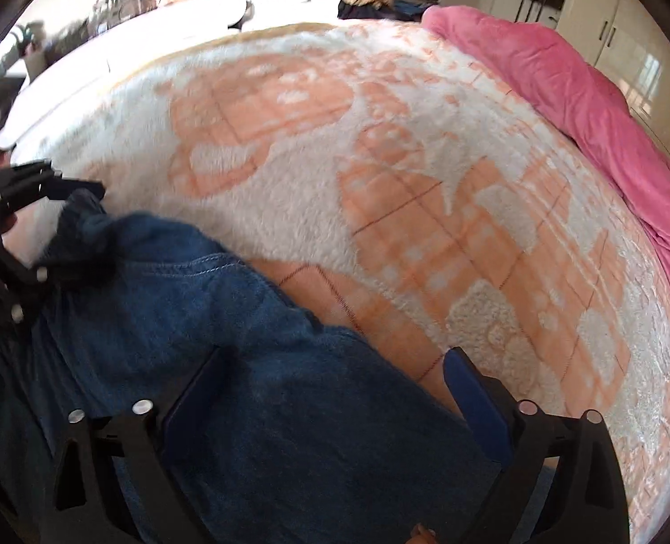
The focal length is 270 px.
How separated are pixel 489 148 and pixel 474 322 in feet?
0.59

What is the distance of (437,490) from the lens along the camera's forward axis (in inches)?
3.14

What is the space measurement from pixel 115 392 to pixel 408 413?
0.406ft

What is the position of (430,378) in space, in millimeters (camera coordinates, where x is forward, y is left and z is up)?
(113, -44, -49)

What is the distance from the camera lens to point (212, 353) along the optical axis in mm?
89

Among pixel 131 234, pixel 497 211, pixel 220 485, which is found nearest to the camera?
pixel 220 485

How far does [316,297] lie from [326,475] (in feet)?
0.26

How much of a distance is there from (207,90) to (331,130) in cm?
15.5

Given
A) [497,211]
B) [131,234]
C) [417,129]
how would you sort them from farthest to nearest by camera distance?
[417,129], [497,211], [131,234]

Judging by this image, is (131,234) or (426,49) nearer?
(131,234)

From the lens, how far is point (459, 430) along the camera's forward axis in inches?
3.75

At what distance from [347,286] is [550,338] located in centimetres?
13.2

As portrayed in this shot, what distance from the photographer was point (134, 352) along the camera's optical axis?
0.09 meters

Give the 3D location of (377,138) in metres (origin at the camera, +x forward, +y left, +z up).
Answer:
(0.189, -0.033, 0.102)

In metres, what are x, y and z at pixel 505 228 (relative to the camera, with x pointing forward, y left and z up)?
(0.162, -0.118, 0.030)

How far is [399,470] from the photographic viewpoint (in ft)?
0.28

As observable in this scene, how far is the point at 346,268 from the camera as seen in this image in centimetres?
13.6

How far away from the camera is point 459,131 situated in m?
0.21

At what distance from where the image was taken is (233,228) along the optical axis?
141 mm

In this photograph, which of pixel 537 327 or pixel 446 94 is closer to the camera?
pixel 537 327

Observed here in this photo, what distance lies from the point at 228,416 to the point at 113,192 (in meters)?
0.18

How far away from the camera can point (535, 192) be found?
0.622ft

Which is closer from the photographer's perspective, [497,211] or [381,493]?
[381,493]
